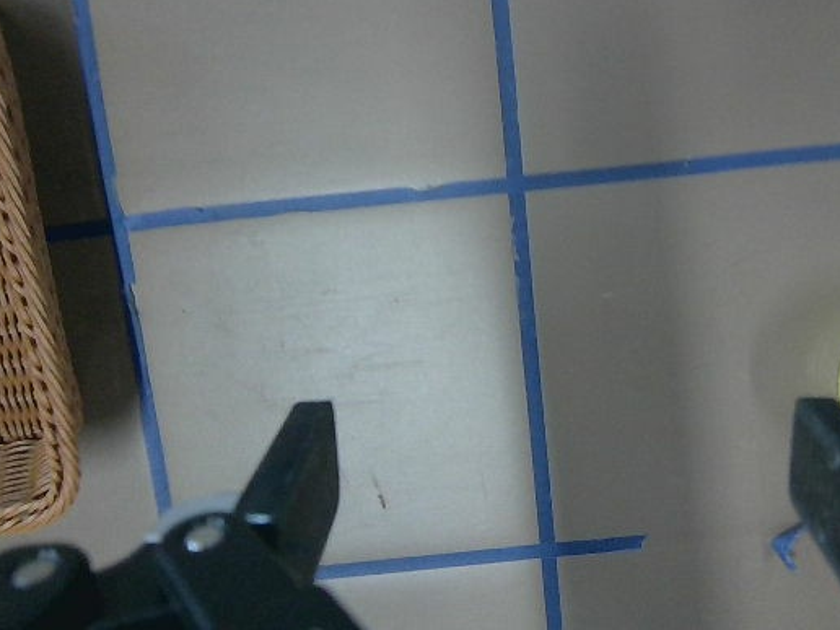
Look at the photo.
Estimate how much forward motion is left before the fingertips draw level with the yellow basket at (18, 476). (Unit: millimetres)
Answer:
237 mm.
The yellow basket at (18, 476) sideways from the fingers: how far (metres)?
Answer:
Left 0.293 m.
